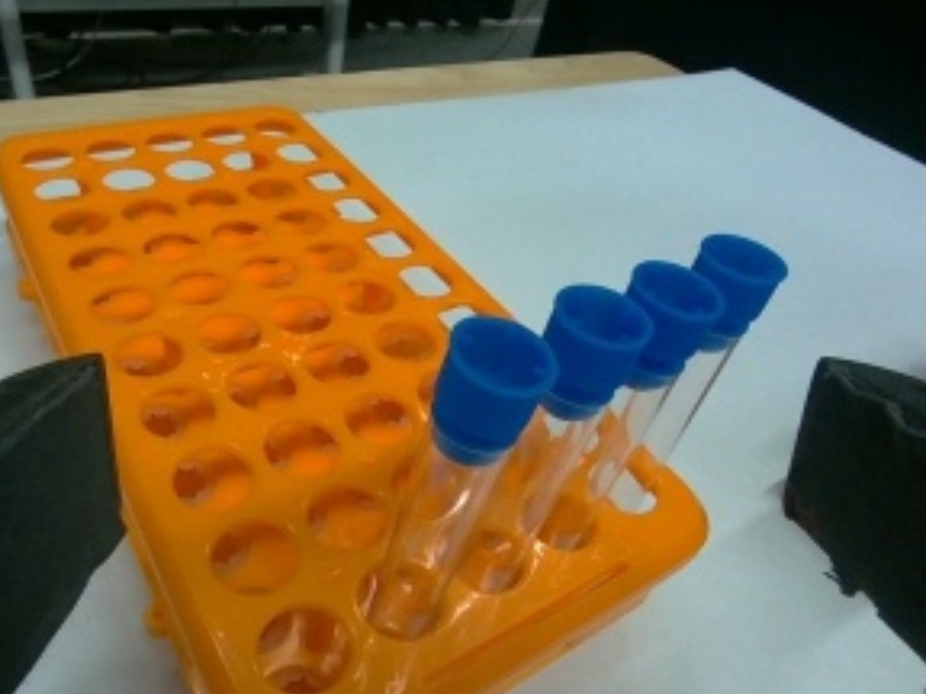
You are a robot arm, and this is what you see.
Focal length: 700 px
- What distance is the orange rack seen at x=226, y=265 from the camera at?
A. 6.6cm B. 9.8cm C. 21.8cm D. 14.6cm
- C
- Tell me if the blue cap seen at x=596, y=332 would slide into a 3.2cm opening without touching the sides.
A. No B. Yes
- B
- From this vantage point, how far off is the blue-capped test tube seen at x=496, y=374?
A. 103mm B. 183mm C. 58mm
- A
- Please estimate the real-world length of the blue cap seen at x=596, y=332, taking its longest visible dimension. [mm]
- 22mm
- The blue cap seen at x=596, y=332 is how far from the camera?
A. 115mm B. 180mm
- A
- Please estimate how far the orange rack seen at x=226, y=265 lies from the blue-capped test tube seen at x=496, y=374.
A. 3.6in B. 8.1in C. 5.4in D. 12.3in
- C
